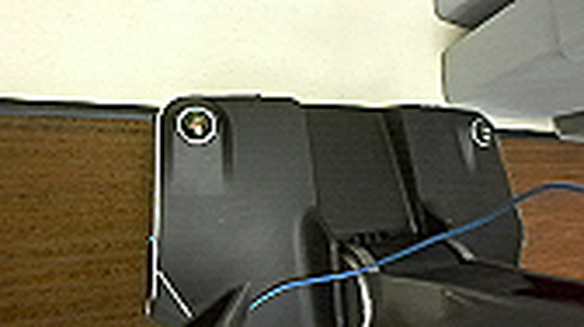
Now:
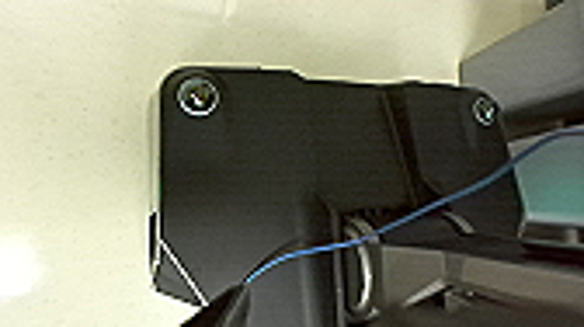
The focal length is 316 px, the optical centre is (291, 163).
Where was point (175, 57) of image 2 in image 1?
[175, 80]
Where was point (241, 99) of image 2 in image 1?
[239, 126]
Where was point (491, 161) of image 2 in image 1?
[490, 181]
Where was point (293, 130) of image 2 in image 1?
[291, 156]
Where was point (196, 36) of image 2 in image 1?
[195, 60]
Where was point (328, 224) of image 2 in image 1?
[327, 252]
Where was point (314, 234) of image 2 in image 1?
[313, 262]
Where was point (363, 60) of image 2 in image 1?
[360, 81]
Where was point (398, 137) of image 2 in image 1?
[395, 160]
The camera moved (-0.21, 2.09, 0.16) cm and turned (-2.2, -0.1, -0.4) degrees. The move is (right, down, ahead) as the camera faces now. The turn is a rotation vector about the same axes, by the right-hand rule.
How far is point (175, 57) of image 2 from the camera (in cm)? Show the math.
In image 1: (175, 80)
Lens distortion: small
With the camera's turn undone = (175, 80) rotated by (2.2, 0.1, 0.4) degrees = (175, 66)
Shift in y = 66 - 57 = 9 px, too small to triangulate
Depth ≈ 72.7 cm
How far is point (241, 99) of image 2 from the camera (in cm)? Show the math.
In image 1: (239, 126)
Lens distortion: small
With the camera's turn undone = (239, 126) rotated by (2.2, 0.1, 0.4) degrees = (240, 113)
Shift in y = 113 - 99 = 14 px
Pixels from centre = 113 - 163 = -50 px
Depth = (focal length × move down - pixels from centre × move ahead) / shift = (316 × 2.09 - (-50) × 0.16) / 14 = (660.44 - (-8)) / 14 = 668.44 / 14 = 47.7 cm
